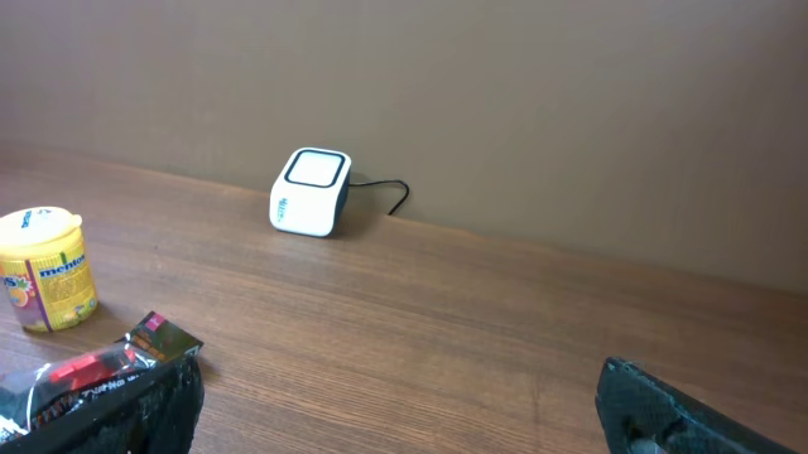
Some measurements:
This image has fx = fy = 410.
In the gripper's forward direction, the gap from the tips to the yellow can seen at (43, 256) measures 8 inches.
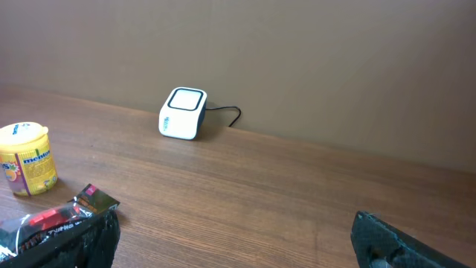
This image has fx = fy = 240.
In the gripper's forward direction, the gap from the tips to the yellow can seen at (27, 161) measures 8 inches.
